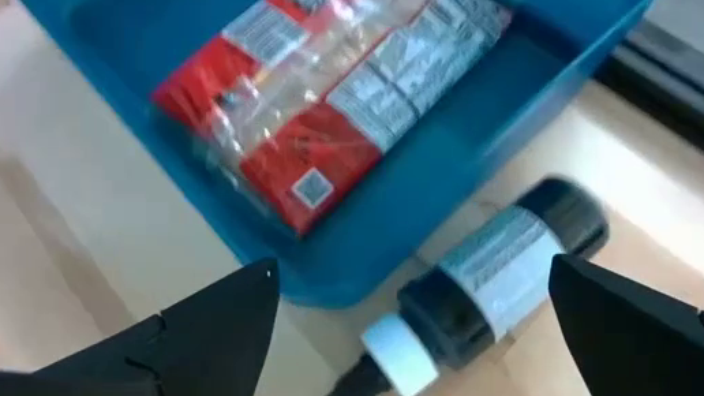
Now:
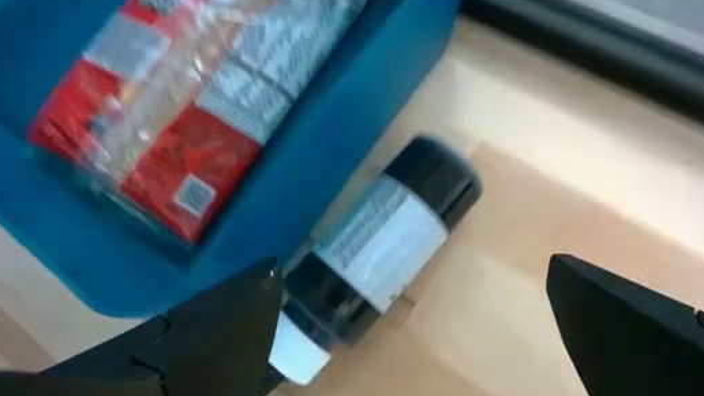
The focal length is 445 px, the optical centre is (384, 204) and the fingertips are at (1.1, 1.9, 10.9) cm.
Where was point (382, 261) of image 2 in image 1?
[512, 288]
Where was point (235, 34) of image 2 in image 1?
[378, 44]
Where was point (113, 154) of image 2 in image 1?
[238, 132]
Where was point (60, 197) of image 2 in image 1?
[172, 162]
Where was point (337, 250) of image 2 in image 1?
[469, 270]
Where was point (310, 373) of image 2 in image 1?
[415, 389]
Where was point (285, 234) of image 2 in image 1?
[394, 246]
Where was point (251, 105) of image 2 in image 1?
[381, 114]
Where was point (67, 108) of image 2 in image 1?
[198, 79]
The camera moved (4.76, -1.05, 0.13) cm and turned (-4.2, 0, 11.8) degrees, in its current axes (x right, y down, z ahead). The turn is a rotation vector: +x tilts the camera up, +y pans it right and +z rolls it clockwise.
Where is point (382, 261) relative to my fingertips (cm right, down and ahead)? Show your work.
Same point in image 1: (512, 288)
Lens distortion: small
Without the rotation = (512, 288) rotated by (4.2, 0, -11.8) degrees = (522, 227)
Disparity in x = 522 - 382 = 140 px
Pixels from centre = 522 - 384 = 138 px
Depth = (focal length * move right - pixels from centre * move ahead) / disparity = (445 * 4.76 - 138 * 0.13) / 140 = (2118.2 - 17.94) / 140 = 2100.26 / 140 = 15.0 cm
Right of the camera = (x - centre x) * depth / focal length = (382 - 384) * 15.0 / 445 = -0.1 cm
Down from the camera = (y - centre y) * depth / focal length = (261 - 204) * 15.0 / 445 = 1.9 cm
From the fingertips = (right, down, depth) - fingertips = (-0.1, 1.9, 15.0) - (1.1, 1.9, 10.9) = (-1.2, 0.0, 4.1) cm
Is that point where the fingertips would close? no
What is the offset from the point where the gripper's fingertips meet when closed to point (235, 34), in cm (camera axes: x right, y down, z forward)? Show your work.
Same point in image 1: (378, 44)
Lens distortion: small
Without the rotation = (378, 44) rotated by (4.2, 0, -11.8) degrees = (341, 11)
Disparity in x = 341 - 235 = 106 px
Pixels from centre = 341 - 384 = -43 px
Depth = (focal length * move right - pixels from centre * move ahead) / disparity = (445 * 4.76 - (-43) * 0.13) / 106 = (2118.2 - (-5.59)) / 106 = 2123.79 / 106 = 20.0 cm
Right of the camera = (x - centre x) * depth / focal length = (235 - 384) * 20.0 / 445 = -6.7 cm
Down from the camera = (y - centre y) * depth / focal length = (34 - 204) * 20.0 / 445 = -7.6 cm
From the fingertips = (right, down, depth) - fingertips = (-6.7, -7.6, 20.0) - (1.1, 1.9, 10.9) = (-7.8, -9.5, 9.1) cm
Is that point where the fingertips would close? no
